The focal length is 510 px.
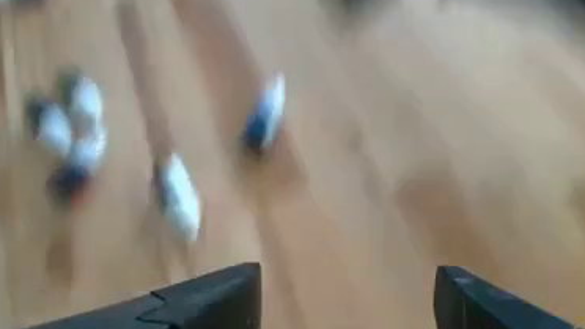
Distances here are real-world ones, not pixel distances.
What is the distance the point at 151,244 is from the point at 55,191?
6.9cm

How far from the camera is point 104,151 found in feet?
1.105

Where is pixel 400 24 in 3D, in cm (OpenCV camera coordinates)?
(8.2, -10.6, 39.4)

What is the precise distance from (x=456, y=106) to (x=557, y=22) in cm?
11.9

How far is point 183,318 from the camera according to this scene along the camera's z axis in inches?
2.80

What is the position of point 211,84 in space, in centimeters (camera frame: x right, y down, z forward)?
(-5.7, -5.7, 37.1)

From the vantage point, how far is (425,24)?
0.392 meters

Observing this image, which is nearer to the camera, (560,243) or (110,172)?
(560,243)

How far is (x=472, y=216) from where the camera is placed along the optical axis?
29.4 centimetres

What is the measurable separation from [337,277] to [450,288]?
190 millimetres

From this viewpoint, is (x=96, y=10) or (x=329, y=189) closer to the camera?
(x=329, y=189)

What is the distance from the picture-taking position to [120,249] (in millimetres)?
298

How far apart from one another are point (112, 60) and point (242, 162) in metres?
0.143

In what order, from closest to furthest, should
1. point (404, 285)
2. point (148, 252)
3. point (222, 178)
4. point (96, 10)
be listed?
1. point (404, 285)
2. point (148, 252)
3. point (222, 178)
4. point (96, 10)

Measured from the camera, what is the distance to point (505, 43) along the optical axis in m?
0.376

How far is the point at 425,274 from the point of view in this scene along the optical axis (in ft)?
0.904

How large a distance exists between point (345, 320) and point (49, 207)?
194 mm

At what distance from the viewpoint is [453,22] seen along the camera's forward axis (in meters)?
0.391

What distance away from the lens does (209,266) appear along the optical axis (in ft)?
0.943

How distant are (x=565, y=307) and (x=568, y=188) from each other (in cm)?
7.7

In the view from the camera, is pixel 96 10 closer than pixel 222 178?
No

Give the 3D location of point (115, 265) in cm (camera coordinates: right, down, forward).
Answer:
(-10.1, 5.8, 29.2)

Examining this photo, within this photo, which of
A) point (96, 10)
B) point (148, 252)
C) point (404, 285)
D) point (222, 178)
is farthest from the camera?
point (96, 10)
